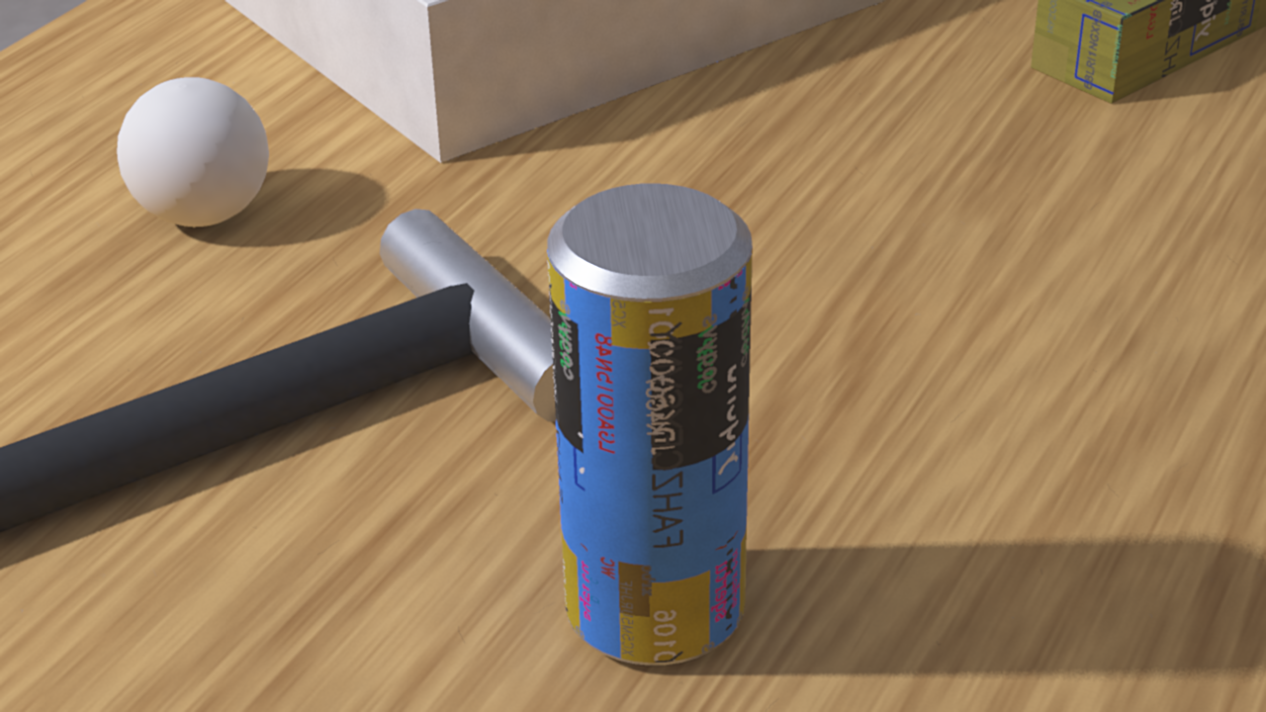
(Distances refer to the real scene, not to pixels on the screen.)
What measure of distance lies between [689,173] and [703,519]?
0.284 metres

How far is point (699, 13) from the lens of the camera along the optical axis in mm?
850

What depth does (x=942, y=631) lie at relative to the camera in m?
0.578

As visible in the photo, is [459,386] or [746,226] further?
[459,386]

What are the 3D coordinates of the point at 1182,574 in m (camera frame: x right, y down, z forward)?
(0.166, 0.066, 0.596)

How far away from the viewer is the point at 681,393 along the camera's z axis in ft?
1.665

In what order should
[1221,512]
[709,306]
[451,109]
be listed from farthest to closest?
[451,109] → [1221,512] → [709,306]

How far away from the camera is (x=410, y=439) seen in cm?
65.6

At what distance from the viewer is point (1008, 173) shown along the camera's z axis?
2.590 ft

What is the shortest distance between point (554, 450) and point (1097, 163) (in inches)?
10.99

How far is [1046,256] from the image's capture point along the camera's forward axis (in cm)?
74.0

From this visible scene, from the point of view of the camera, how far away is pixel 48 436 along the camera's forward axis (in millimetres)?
619

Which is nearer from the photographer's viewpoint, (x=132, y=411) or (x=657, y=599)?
(x=657, y=599)

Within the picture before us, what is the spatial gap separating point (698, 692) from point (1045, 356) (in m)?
0.203

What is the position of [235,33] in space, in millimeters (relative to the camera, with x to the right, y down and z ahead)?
(-182, -148, 904)

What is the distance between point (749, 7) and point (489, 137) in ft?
0.453

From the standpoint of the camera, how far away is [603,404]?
1.681ft

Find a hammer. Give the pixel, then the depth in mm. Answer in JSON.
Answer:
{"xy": [299, 377], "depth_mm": 650}
